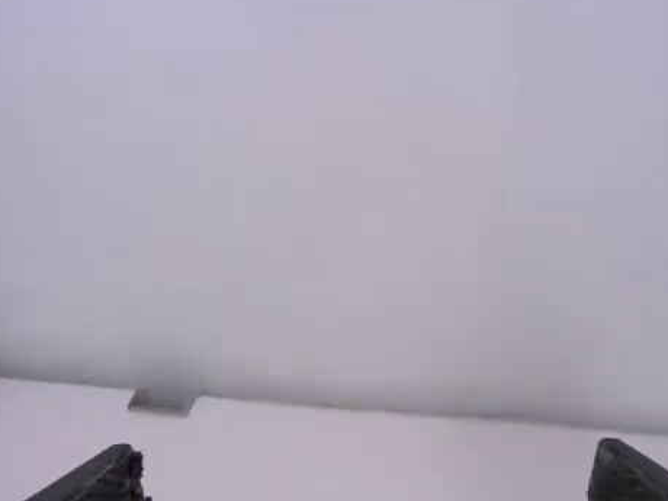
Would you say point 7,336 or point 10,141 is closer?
point 10,141

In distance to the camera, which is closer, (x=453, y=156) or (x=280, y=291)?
(x=453, y=156)

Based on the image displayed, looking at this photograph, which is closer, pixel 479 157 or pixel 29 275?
pixel 479 157

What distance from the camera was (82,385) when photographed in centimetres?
64.7

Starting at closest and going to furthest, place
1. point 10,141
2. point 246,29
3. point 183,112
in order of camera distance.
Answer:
1. point 246,29
2. point 183,112
3. point 10,141

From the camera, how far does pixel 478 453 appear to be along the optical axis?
20.90 inches

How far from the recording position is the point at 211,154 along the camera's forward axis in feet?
1.623

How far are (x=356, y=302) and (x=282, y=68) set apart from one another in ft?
0.732

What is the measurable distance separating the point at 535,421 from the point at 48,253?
523 mm

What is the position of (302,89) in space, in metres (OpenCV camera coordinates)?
(-0.024, -0.128, 0.458)

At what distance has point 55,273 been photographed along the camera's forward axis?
0.578 metres

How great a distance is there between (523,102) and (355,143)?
13.7 cm

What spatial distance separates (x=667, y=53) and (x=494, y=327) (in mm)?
272

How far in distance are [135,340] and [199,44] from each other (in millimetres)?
315

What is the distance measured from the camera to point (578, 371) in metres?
0.551

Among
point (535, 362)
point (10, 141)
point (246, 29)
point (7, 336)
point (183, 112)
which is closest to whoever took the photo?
point (246, 29)

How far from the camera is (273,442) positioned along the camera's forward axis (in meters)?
0.545

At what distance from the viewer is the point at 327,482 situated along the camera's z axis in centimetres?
50.4

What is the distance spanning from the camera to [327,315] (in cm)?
55.8

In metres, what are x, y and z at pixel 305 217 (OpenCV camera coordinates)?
(-0.025, -0.029, 0.511)

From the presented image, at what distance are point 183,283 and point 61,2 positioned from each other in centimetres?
25.8

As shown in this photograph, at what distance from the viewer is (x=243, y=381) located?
61.3 centimetres

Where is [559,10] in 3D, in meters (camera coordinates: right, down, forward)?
(0.163, -0.173, 0.405)
